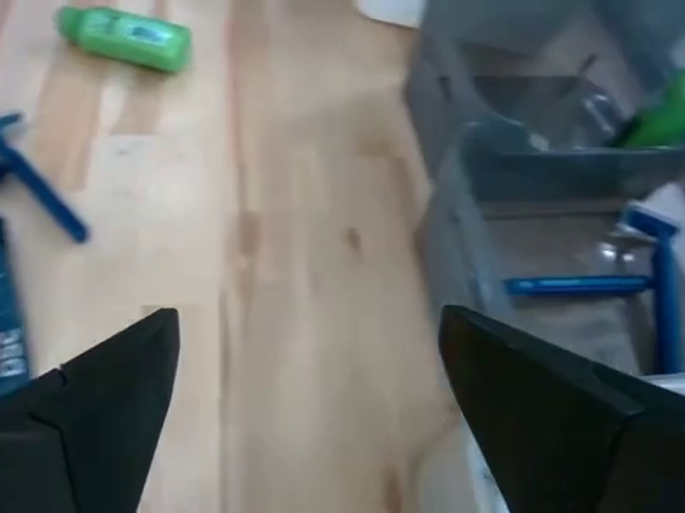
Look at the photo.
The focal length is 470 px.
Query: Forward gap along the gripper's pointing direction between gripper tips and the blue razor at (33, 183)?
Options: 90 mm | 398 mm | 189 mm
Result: 189 mm
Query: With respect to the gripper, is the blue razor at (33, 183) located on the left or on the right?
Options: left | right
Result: left
